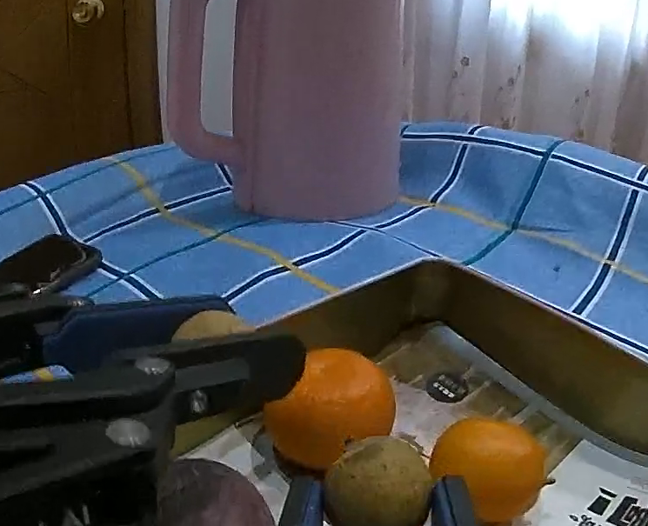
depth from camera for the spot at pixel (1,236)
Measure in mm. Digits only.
358
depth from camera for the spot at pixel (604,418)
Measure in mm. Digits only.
189
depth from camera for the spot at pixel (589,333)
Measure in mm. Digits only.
187
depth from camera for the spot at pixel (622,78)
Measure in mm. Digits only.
1121
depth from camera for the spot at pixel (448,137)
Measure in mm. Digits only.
465
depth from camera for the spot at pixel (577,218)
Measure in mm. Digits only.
362
